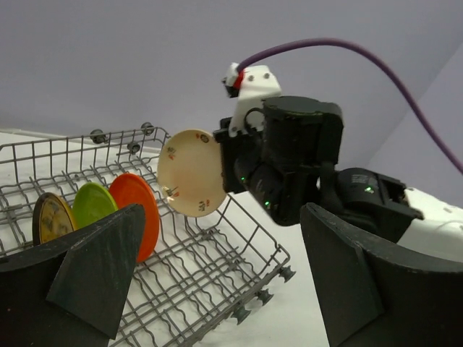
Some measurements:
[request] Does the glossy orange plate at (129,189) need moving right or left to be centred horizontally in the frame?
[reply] Right.
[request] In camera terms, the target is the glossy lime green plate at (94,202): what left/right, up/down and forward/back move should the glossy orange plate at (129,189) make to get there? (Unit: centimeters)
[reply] Left by 4.3 cm / down by 1.9 cm / back by 3.3 cm.
